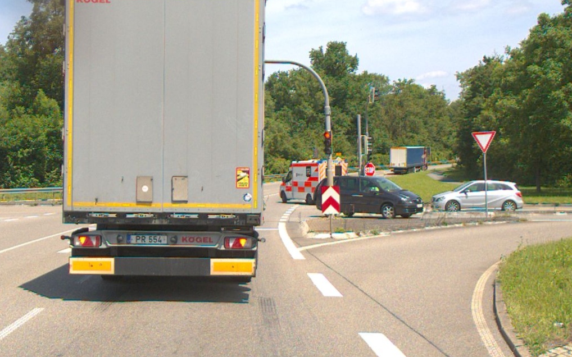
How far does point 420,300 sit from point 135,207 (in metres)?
3.96

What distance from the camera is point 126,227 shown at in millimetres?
12363

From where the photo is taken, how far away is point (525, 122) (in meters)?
58.7

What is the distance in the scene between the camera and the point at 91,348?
8239 millimetres

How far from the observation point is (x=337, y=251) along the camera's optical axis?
2070cm

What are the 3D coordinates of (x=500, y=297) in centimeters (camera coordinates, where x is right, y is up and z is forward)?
(276, -147, 1196)

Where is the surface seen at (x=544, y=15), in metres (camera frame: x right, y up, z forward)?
(16.28, 9.85, 59.12)

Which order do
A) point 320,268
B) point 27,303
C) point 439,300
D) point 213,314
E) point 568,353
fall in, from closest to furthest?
point 568,353, point 213,314, point 27,303, point 439,300, point 320,268

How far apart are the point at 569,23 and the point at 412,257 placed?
44.1 m

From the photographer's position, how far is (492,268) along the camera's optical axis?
1695 cm

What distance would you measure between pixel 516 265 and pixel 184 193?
5.25m

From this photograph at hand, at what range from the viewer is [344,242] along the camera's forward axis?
23.3m

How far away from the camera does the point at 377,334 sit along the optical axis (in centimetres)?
935

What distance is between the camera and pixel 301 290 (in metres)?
12.8

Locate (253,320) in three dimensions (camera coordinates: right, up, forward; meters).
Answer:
(-0.37, -1.52, 10.16)

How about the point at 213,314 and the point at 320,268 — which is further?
the point at 320,268

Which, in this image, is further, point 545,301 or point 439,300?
point 439,300

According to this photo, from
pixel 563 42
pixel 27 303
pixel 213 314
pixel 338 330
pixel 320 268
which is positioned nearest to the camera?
pixel 338 330

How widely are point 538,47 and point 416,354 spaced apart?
55292 mm

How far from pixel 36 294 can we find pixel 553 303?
6.59m

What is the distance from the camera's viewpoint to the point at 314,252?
65.2 ft

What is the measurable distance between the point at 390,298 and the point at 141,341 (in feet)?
15.5

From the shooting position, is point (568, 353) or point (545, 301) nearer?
point (568, 353)
